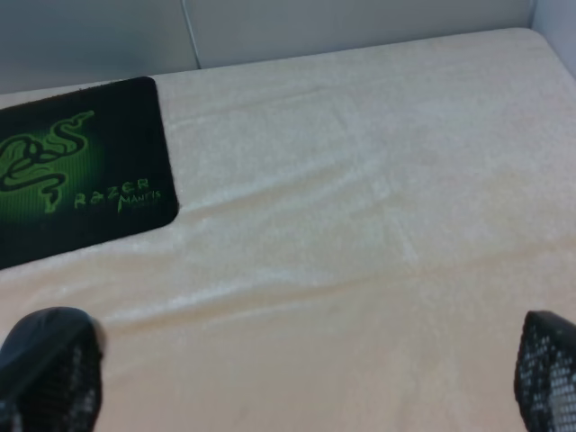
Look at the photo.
Which object, the spot at <480, 57> or the spot at <145, 282>, has more distance to the camera?
A. the spot at <480, 57> B. the spot at <145, 282>
A
The spot at <239, 76> and the spot at <289, 258>: which of them is farther from the lens?
A. the spot at <239, 76> B. the spot at <289, 258>
A
Could you estimate how far the spot at <322, 332> is from the camera?
A. 41.1cm B. 70.7cm C. 121.5cm D. 23.9cm
A
How far does the spot at <380, 191> lie from the point of view of this shot?
A. 21.9cm B. 33.1cm C. 50.2cm D. 14.4cm
C
what is distance of the spot at <146, 161> to the camera
A. 26.4cm B. 55.8cm C. 118.0cm
B
Distance from the spot at <289, 258> to the spot at <146, 161>?
A. 37.5cm B. 19.8cm
B
what's the real distance the spot at <480, 57> to the spot at <380, 191>
A. 42.4cm B. 24.3cm
B
What distance separates the spot at <239, 76> from the spot at <322, 332>?
A. 35.5cm B. 57.6cm
A
